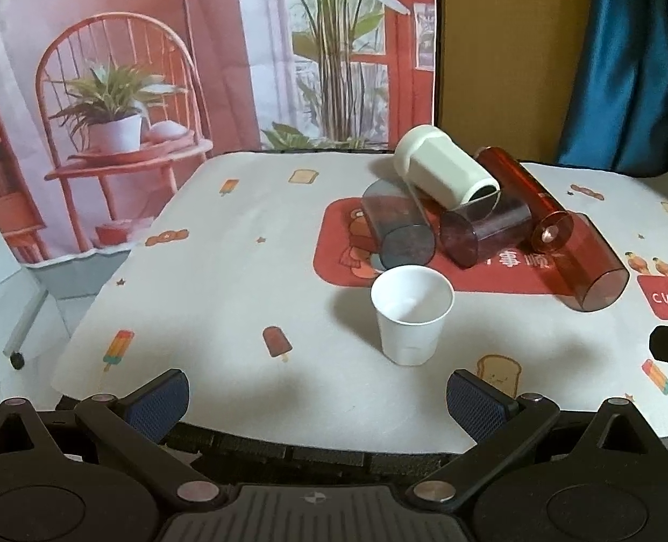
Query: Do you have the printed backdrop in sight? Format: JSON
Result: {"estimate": true}
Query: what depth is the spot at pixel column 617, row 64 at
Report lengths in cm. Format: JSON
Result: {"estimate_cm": 45.1}
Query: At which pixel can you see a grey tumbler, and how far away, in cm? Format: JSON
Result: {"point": [397, 231], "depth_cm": 38.3}
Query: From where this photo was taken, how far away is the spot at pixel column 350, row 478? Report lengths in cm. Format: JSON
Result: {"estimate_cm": 26.2}
